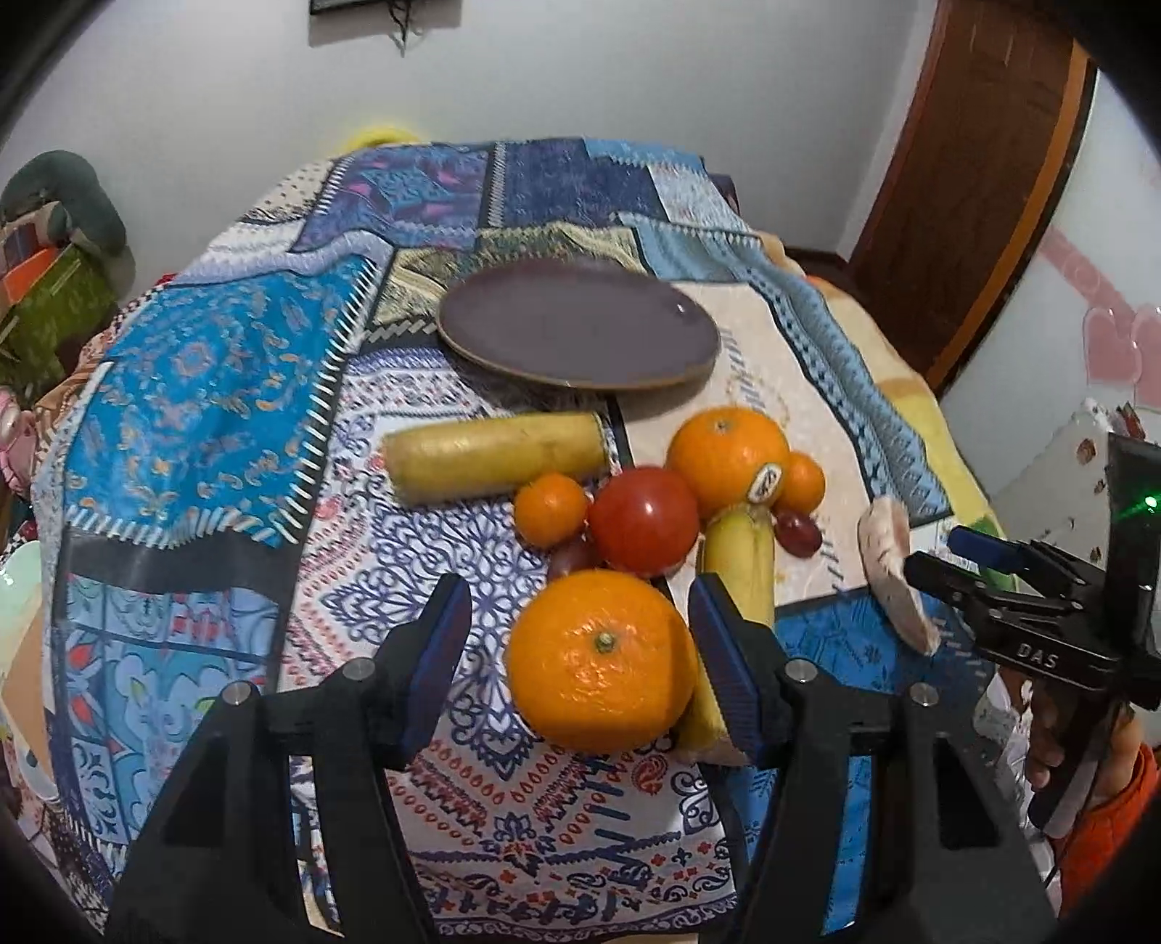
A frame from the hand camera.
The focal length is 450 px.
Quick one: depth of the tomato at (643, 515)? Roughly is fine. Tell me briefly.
Approximately 18 centimeters.

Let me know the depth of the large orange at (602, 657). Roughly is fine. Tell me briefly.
It's roughly 13 centimeters from the lens.

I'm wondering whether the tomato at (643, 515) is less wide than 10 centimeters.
Yep.

